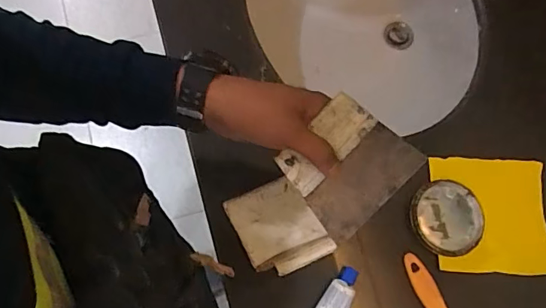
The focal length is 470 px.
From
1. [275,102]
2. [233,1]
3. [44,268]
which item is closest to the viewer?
[44,268]

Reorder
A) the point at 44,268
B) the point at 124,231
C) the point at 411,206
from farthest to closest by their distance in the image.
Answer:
the point at 411,206
the point at 124,231
the point at 44,268

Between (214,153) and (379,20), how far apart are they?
0.435 meters

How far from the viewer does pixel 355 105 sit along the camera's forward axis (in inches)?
16.00

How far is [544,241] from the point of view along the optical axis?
1.925 feet

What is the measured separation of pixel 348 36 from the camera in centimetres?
90.2

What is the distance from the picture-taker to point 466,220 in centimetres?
59.7

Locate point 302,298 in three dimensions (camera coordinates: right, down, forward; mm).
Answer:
(36, 177, 573)

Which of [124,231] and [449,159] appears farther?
[449,159]

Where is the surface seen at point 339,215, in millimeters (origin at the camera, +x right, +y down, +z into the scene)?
(60, 55, 418)

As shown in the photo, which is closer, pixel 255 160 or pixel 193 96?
pixel 193 96

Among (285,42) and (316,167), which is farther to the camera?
(285,42)

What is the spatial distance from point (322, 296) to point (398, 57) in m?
0.511

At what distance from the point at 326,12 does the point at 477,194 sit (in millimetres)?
456

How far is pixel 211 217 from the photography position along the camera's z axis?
2.104ft

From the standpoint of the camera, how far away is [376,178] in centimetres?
41.1

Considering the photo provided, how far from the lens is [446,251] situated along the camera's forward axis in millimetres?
583

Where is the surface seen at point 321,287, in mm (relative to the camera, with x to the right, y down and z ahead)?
(59, 163, 574)

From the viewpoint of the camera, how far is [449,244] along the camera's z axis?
58.5cm

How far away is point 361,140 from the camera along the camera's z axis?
0.412m

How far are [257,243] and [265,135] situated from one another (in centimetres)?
22.4

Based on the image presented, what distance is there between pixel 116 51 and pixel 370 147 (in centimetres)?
23.5

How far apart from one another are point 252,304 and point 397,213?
216mm
